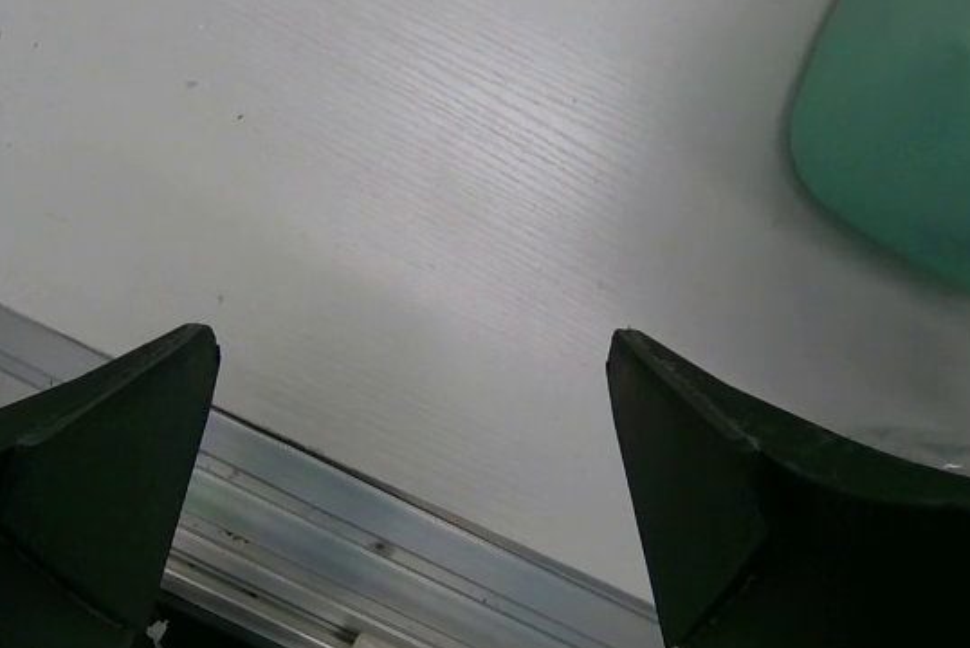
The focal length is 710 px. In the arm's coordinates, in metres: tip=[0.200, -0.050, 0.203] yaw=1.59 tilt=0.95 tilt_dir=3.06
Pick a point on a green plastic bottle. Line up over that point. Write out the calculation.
Green plastic bottle: pixel (909, 101)
Spot straight below the gripper: (370, 322)
Error right in the image: about 0.216 m
Error up in the image: about 0.091 m
Image right, in the arm's axes = (cos(yaw), sin(yaw)) = (cos(1.59), sin(1.59)) = (-0.019, 1.000)
Image up, in the arm's axes = (-sin(yaw), cos(yaw)) = (-1.000, -0.019)
Move = error right * image right + error up * image up = 0.216 * (-0.019, 1.000) + 0.091 * (-1.000, -0.019) = (-0.095, 0.214) m
Target = tip + move = (0.200, -0.050) + (-0.095, 0.214) = (0.105, 0.164) m
Length of the move = sqrt((-0.095)^2 + 0.214^2) = 0.234 m
Already lined up (within 0.02 m)? 0.234 >= 0.02, so no
